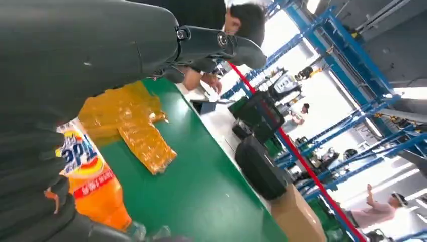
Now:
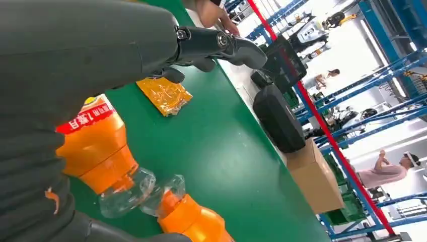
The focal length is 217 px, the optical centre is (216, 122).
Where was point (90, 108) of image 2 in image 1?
[99, 176]
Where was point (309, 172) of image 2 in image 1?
[292, 217]
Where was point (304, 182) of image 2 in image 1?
[289, 228]
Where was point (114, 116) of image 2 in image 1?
[114, 181]
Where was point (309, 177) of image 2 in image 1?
[293, 222]
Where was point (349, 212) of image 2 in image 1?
out of view
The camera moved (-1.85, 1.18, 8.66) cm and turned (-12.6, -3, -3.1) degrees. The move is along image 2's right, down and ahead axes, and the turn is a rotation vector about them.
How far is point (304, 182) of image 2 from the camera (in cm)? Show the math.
In image 1: (289, 228)
Lens distortion: small
Corrected for the turn = (289, 228) rotated by (12.6, 3, 3.1) degrees = (291, 179)
Parallax in x = 291 - 304 = -13 px
Pixels from centre = 291 - 216 = 75 px
Depth = (focal length * move right - pixels from centre * move ahead) / parallax = (217 * (-1.85) - 75 * 8.66) / (-13) = (-401.45 - 649.5) / (-13) = -1050.95 / (-13) = 80.8 cm
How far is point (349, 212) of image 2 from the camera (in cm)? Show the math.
In image 1: out of view, so can't triangulate
Estimated depth: about 240.4 cm
